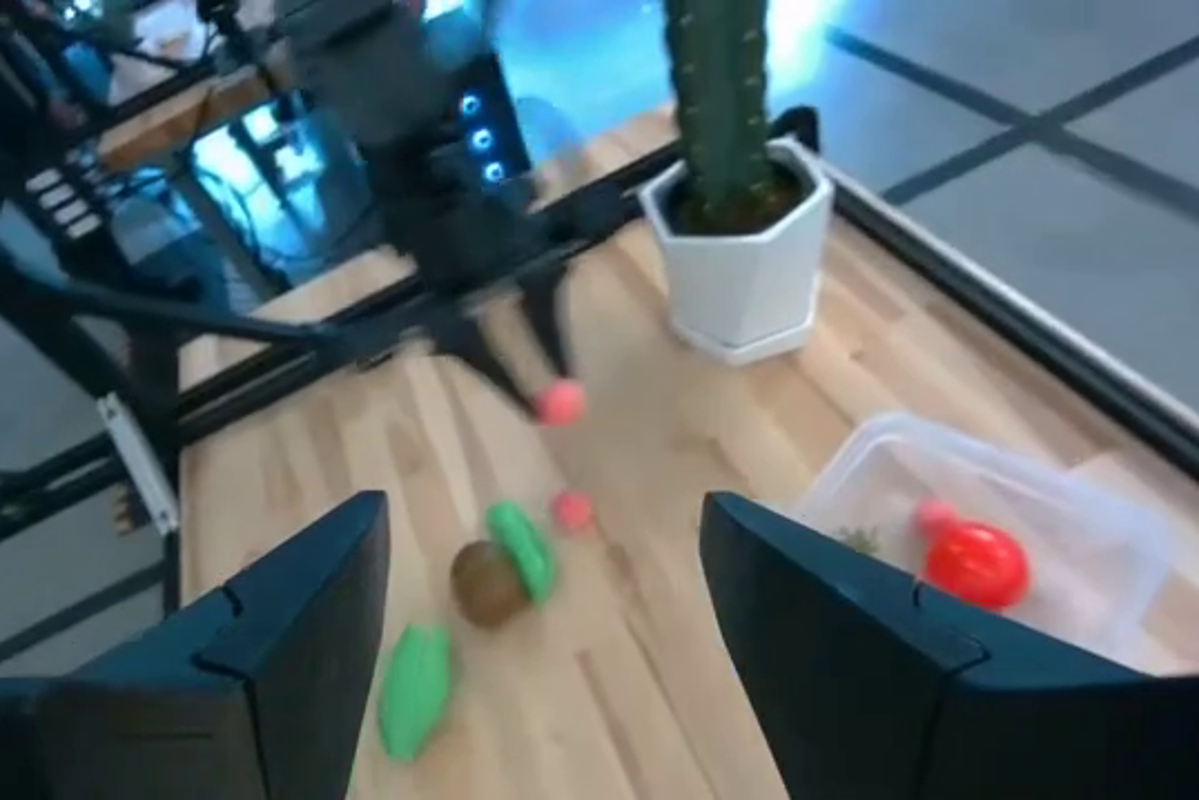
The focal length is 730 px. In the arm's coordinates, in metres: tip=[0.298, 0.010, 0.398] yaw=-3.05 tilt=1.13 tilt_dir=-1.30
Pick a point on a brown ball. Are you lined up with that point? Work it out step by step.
Brown ball: pixel (486, 582)
Spot straight below the gripper: below the image
Error right in the image ≈ -0.155 m
Error up in the image ≈ 0.197 m
Image right, in the arm's axes = (cos(yaw), sin(yaw)) = (cos(-3.05), sin(-3.05)) = (-0.996, -0.091)
Image up, in the arm's axes = (-sin(yaw), cos(yaw)) = (0.091, -0.996)
Move = error right · image right + error up · image up = -0.155 · (-0.996, -0.091) + 0.197 · (0.091, -0.996) = (0.172, -0.182) m
New position = tip + move = (0.298, 0.010) + (0.172, -0.182) = (0.470, -0.172) m
Length of the move = √(0.172² + (-0.182)²) = 0.250 m
Lined up (within 0.02 m)? 0.250 ≥ 0.02, so no
